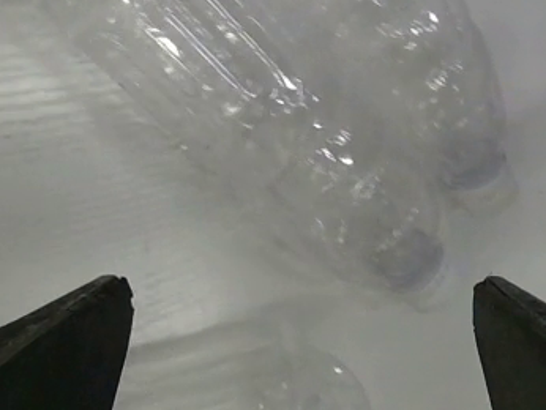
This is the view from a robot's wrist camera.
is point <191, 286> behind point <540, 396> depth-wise yep
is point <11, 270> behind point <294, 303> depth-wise nope
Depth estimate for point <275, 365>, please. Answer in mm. about 278 millimeters
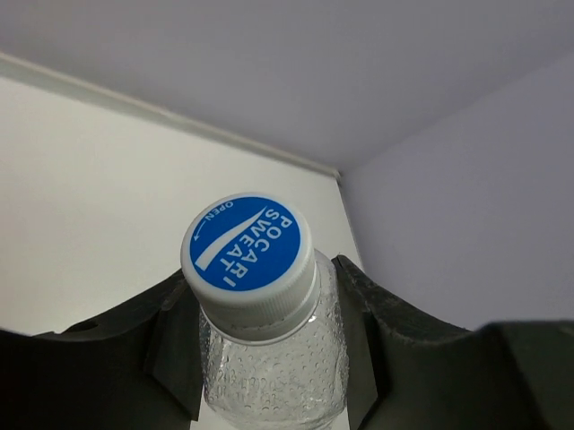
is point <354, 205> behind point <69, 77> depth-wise yep
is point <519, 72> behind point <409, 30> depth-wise yep
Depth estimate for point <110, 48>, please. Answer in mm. about 473 millimeters
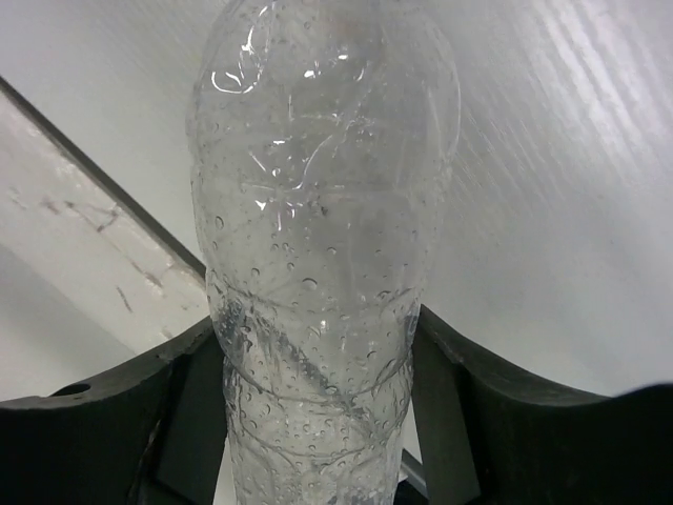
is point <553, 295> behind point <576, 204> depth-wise yep
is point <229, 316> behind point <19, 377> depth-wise nope
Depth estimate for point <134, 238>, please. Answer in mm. about 205 millimeters
